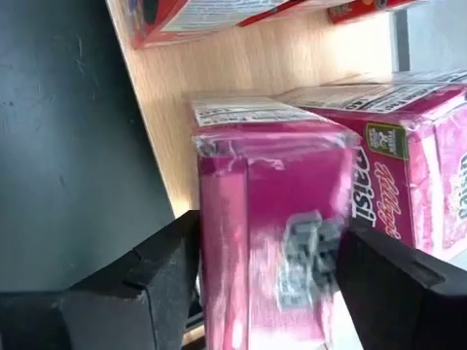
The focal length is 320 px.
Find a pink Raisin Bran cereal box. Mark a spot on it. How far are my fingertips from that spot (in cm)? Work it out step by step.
Where the fingertips would meet: at (272, 228), depth ≈ 10.9 cm
Pink Raisin Bran cereal box: at (276, 154), depth ≈ 8.2 cm
Forward = object depth − fingertip depth = 8.2 − 10.9 = -2.7 cm
Right of the fingertips ≈ -0.1 cm
Down from the fingertips ≈ -2.4 cm
Straight-line distance = √(forward² + right² + down²) = √((-2.7)² + (-0.1)² + (-2.4)²) = 3.6 cm
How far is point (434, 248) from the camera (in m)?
0.13
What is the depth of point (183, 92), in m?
0.19
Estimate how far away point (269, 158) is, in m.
0.08
